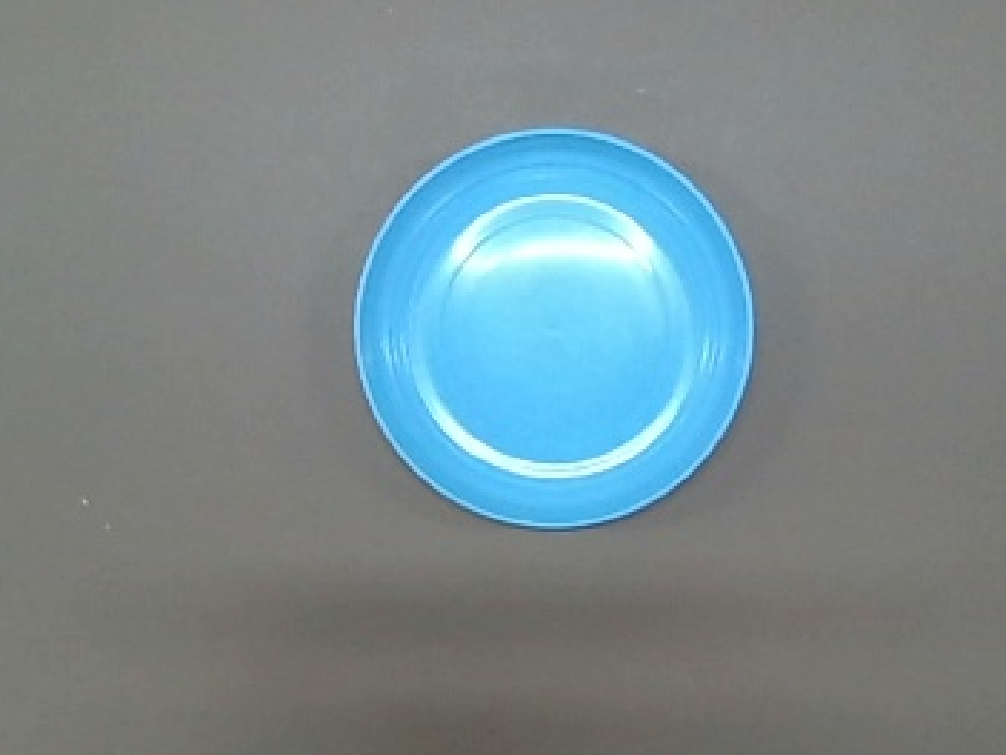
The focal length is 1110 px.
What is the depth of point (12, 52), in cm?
57.2
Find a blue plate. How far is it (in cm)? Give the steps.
Location: (555, 324)
Edges: (414, 469), (693, 189)
Apparent span = √((693 − 414)² + (469 − 189)²) = 395 px
True span ≈ 19.6 cm
Distance = focal length × true span / apparent span = 1110 × 19.6 / 395 = 55.1 cm
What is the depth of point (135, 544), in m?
0.59
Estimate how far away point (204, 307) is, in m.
0.58
